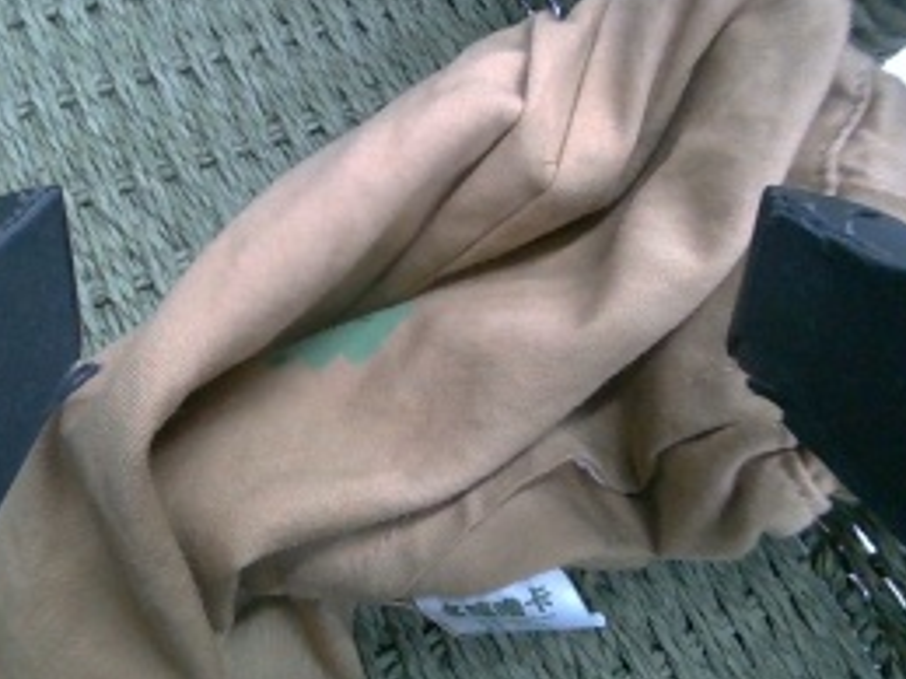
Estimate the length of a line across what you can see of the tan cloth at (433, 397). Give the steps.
Physical span ≈ 7.2 cm
Edge pixels: (284, 177), (550, 568)
Span in pixels = √((550 − 284)² + (568 − 177)²) = 473 px
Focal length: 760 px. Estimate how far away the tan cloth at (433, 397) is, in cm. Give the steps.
Depth = focal length × physical span / span in pixels = 760 × 7.2 / 473 = 11.6 cm
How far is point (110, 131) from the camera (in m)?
0.187
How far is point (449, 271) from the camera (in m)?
0.127
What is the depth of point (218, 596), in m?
0.107
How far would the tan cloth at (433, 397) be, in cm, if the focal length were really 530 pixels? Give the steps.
Depth = focal length × physical span / span in pixels = 530 × 7.2 / 473 = 8.1 cm
